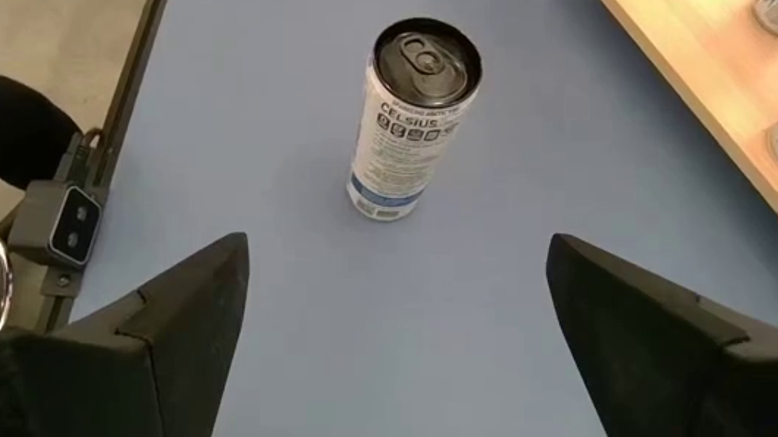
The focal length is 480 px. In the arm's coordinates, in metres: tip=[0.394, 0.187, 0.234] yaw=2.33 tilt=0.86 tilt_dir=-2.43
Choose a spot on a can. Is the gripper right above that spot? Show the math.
Can: at (423, 68)
Spot straight below the gripper: (358, 370)
Gap right in the picture ≈ 0.022 m
Gap up in the picture ≈ 0.119 m
Picture right, in the arm's axes = (cos(yaw), sin(yaw)) = (cos(2.33), sin(2.33)) = (-0.688, 0.725)
Picture up, in the arm's axes = (-sin(yaw), cos(yaw)) = (-0.725, -0.688)
Move = gap right × picture right + gap up × picture up = 0.022 × (-0.688, 0.725) + 0.119 × (-0.725, -0.688) = (-0.101, -0.066) m
New position = tip + move = (0.394, 0.187) + (-0.101, -0.066) = (0.293, 0.121) m
Length of the move = √((-0.101)² + (-0.066)²) = 0.121 m
Lined up (within 0.02 m)? 0.121 ≥ 0.02, so no
